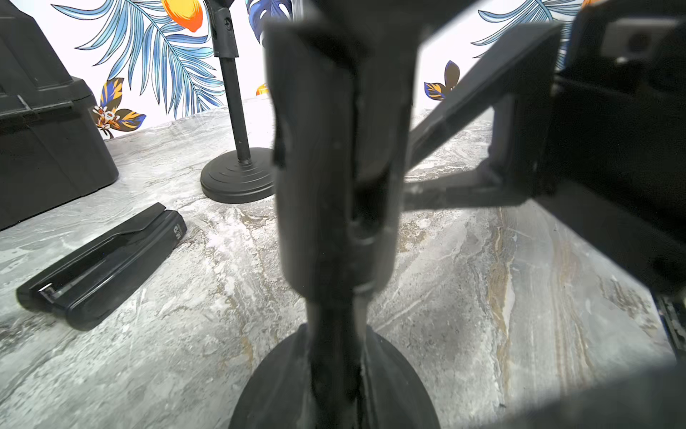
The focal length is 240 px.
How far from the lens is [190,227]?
9.79 inches

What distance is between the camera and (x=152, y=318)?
0.174m

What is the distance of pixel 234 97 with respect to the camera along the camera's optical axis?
27.2cm

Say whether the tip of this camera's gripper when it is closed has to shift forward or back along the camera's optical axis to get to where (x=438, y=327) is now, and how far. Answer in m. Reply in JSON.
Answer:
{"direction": "forward", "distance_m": 0.076}

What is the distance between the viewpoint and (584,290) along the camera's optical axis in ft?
0.641

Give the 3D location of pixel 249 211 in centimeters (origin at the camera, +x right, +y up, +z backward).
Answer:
(-9.9, -0.9, -26.8)

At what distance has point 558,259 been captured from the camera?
21.9 cm

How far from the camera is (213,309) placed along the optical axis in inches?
7.09

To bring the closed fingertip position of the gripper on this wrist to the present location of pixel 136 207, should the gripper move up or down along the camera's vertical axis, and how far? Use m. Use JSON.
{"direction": "up", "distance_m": 0.045}

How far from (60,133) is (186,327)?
252 mm

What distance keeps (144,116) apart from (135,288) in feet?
1.433

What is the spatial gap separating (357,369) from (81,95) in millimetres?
366

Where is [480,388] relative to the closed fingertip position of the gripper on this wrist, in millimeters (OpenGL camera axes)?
(85, -54, -49)

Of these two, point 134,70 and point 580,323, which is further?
point 134,70

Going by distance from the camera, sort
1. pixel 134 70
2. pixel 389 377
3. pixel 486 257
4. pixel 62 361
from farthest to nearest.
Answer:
pixel 134 70, pixel 486 257, pixel 62 361, pixel 389 377

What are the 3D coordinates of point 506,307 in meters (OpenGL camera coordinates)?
(0.129, -0.075, -0.183)

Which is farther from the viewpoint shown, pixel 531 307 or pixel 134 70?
pixel 134 70

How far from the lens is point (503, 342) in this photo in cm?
16.4

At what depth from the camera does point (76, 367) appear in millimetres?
149

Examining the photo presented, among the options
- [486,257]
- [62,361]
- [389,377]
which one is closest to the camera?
[389,377]

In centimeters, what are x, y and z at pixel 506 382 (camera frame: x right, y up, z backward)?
(10.3, -10.3, -14.7)

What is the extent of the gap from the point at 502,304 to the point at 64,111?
1.455 ft

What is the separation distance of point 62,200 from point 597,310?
526mm

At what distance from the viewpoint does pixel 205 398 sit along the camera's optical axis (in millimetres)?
139

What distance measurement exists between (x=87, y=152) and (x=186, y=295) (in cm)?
22.7

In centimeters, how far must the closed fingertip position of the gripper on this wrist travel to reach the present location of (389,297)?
10.4

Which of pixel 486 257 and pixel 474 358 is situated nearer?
pixel 474 358
